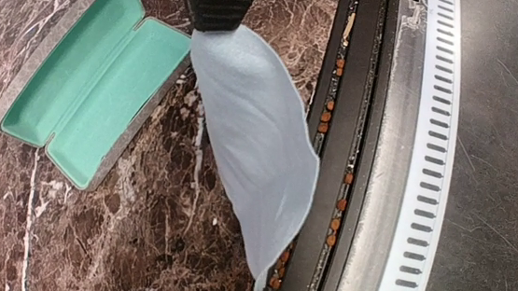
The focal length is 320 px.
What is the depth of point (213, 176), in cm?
24.4
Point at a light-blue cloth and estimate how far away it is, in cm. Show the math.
Location: (265, 156)
Opposite edges: (232, 31), (289, 241)
Size in the image = √((289 - 232)² + (241 - 31)²) = 218 px
Real size ≈ 7.6 cm
Distance = focal length · real size / size in the image = 320 · 7.6 / 218 = 11.2 cm
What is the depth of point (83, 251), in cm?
23.2
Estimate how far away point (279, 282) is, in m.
0.215
